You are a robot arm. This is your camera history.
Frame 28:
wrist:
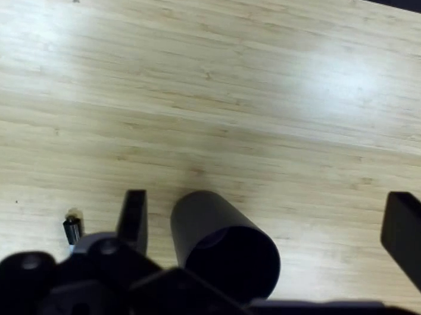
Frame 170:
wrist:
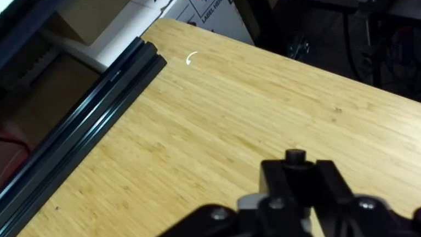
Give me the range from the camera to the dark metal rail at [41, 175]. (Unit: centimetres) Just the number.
57.3

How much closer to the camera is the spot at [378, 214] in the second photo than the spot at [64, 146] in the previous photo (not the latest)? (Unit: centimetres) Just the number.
31.2

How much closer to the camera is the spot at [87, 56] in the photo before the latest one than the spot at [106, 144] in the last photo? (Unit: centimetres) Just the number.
17.1

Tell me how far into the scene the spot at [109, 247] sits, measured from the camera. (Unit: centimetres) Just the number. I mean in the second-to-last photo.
11.3

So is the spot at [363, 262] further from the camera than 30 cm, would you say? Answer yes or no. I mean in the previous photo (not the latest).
Yes.

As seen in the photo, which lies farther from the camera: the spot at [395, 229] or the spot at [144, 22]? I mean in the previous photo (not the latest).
spot at [144, 22]

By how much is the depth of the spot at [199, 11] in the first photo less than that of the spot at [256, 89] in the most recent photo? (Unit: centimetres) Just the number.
10.0

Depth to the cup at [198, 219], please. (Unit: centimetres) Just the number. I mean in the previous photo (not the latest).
39.9

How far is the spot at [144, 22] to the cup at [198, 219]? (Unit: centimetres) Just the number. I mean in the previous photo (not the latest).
19.8

